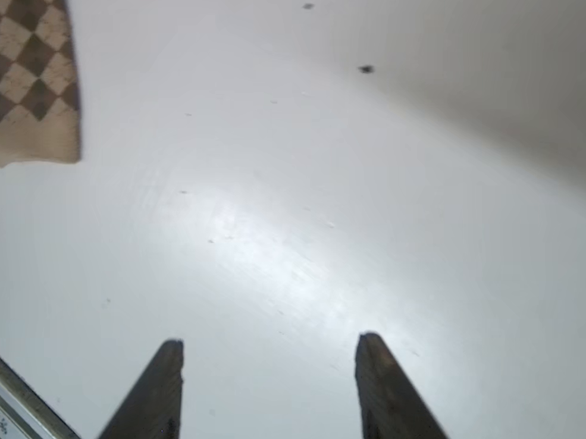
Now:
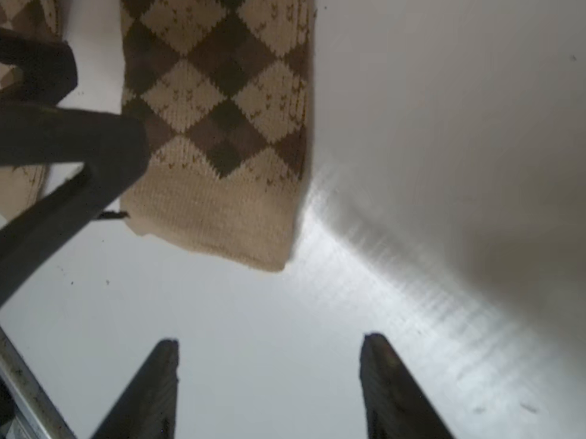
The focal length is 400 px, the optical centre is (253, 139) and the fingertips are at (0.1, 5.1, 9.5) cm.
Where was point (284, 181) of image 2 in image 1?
[66, 112]
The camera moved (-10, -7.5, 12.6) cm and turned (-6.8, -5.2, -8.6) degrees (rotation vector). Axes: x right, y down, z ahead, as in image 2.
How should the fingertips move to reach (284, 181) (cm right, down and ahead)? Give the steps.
Same point in image 1: (66, 112)
Lens distortion: small
Corrected for the turn = (66, 112) rotated by (6.8, 5.2, 8.6) degrees = (115, 41)
Disparity in x = 115 - 284 = -169 px
Pixels from centre = 115 - 253 = -138 px
Depth = (focal length * move right - pixels from centre * move ahead) / disparity = (400 * (-10) - (-138) * 12.6) / (-169) = (-4000 - (-1738.8)) / (-169) = -2261.2 / (-169) = 13.4 cm
Right of the camera = (x - centre x) * depth / focal length = (284 - 253) * 13.4 / 400 = 1.0 cm
Down from the camera = (y - centre y) * depth / focal length = (181 - 139) * 13.4 / 400 = 1.4 cm
From the fingertips = (right, down, depth) - fingertips = (1.0, 1.4, 13.4) - (0.1, 5.1, 9.5) = (0.9, -3.7, 3.9) cm
Between the fingers? no
